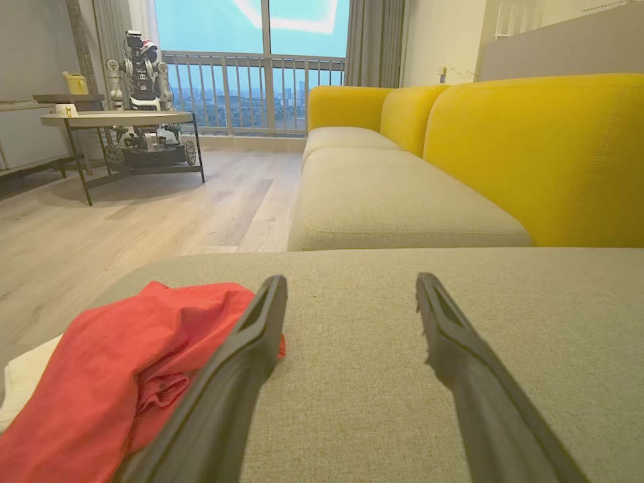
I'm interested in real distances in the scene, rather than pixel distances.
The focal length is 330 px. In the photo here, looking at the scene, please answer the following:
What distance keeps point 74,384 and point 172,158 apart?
253.1 cm

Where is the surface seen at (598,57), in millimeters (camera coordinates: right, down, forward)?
(805, -539, 855)

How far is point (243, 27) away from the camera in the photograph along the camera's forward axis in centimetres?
309.8

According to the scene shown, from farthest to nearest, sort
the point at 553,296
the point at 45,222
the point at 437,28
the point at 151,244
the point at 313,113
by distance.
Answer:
the point at 313,113 → the point at 437,28 → the point at 45,222 → the point at 151,244 → the point at 553,296

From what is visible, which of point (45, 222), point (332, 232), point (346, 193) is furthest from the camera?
point (45, 222)

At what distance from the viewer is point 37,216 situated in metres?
1.673

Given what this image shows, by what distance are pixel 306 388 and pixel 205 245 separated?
3.906ft

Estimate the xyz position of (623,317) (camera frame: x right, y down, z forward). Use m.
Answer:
(0.341, 0.087, 0.340)

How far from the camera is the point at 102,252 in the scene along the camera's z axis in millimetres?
1328

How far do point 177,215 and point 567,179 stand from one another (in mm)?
1616

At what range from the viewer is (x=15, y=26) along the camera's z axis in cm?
206.2

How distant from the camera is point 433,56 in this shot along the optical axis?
7.003 feet

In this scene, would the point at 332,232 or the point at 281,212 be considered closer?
the point at 332,232

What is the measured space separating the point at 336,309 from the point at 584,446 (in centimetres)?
24.0

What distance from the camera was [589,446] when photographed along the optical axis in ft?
0.724

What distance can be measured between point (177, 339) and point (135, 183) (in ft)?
7.313

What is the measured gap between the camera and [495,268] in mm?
449

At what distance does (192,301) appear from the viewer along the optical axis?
29.6cm

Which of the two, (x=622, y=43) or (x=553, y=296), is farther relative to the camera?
(x=622, y=43)

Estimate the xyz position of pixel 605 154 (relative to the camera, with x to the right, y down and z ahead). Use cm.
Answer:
(54.0, -16.6, 57.1)

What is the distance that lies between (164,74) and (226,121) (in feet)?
3.350

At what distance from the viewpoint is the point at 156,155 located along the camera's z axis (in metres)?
2.403

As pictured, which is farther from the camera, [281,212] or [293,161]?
[293,161]
